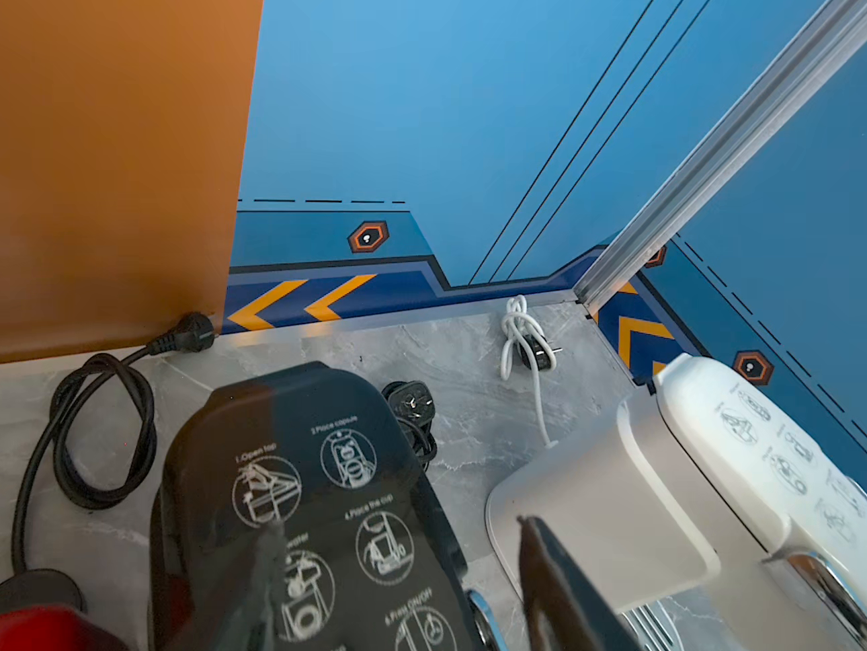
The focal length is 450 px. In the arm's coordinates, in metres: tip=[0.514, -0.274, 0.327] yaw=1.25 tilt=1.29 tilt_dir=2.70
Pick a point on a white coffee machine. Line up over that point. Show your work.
White coffee machine: pixel (716, 520)
Where the gripper would land: below the picture
Error right in the picture ~ 0.248 m
Error up in the picture ~ 0.071 m
Picture right, in the arm's axes = (cos(yaw), sin(yaw)) = (cos(1.25), sin(1.25)) = (0.315, 0.949)
Picture up, in the arm's axes = (-sin(yaw), cos(yaw)) = (-0.949, 0.315)
Move = error right * picture right + error up * picture up = 0.248 * (0.315, 0.949) + 0.071 * (-0.949, 0.315) = (0.011, 0.258) m
Target = tip + move = (0.514, -0.274) + (0.011, 0.258) = (0.525, -0.016) m
Distance to move = sqrt(0.011**2 + 0.258**2) = 0.258 m
Already lined up (within 0.02 m)? 0.258 >= 0.02, so no
